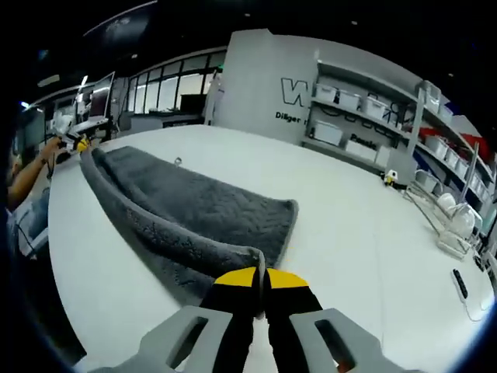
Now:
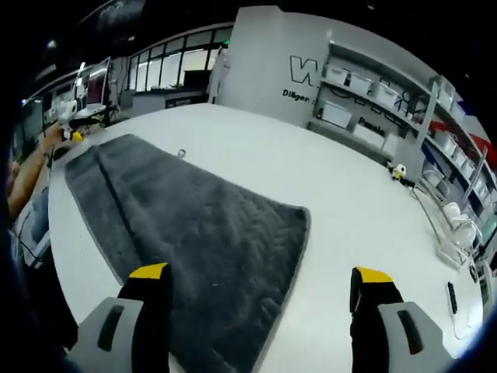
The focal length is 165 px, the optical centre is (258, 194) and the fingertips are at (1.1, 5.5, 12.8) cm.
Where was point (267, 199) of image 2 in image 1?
[257, 194]
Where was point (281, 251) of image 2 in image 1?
[270, 231]
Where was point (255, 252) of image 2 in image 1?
[244, 232]
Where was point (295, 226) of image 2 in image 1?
[283, 213]
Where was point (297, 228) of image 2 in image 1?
[285, 215]
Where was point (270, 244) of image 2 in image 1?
[260, 226]
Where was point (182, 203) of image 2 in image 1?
[179, 196]
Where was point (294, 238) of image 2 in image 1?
[283, 222]
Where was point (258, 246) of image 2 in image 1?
[249, 227]
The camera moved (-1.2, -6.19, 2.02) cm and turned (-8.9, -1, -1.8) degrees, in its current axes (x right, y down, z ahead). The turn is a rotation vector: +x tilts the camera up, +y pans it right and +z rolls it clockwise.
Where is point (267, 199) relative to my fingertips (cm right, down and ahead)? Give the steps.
In image 1: (257, 194)
Lens distortion: small
Without the rotation = (257, 194) rotated by (8.9, 1, 1.8) degrees = (260, 168)
Shift in y = 168 - 199 = -31 px
Pixels from centre = 168 - 194 = -26 px
Depth = (focal length * move down - pixels from centre * move ahead) / shift = (165 * (-6.19) - (-26) * 2.02) / (-31) = (-1021.35 - (-52.52)) / (-31) = -968.83 / (-31) = 31.3 cm
Right of the camera = (x - centre x) * depth / focal length = (267 - 258) * 31.3 / 165 = 1.7 cm
Down from the camera = (y - centre y) * depth / focal length = (199 - 194) * 31.3 / 165 = 0.9 cm
From the fingertips = (right, down, depth) - fingertips = (1.7, 0.9, 31.3) - (1.1, 5.5, 12.8) = (0.6, -4.6, 18.5) cm
Between the fingers? no
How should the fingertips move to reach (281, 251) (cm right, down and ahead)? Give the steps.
In image 1: (270, 231)
Lens distortion: small
Without the rotation = (270, 231) rotated by (8.9, 1, 1.8) degrees = (272, 205)
Shift in y = 205 - 251 = -46 px
Pixels from centre = 205 - 194 = 11 px
Depth = (focal length * move down - pixels from centre * move ahead) / shift = (165 * (-6.19) - 11 * 2.02) / (-46) = (-1021.35 - 22.22) / (-46) = -1043.57 / (-46) = 22.7 cm
Right of the camera: about 3.4 cm
Down from the camera: about 8.3 cm
From the fingertips = (right, down, depth) - fingertips = (3.4, 8.3, 22.7) - (1.1, 5.5, 12.8) = (2.3, 2.8, 9.9) cm
Between the fingers? no
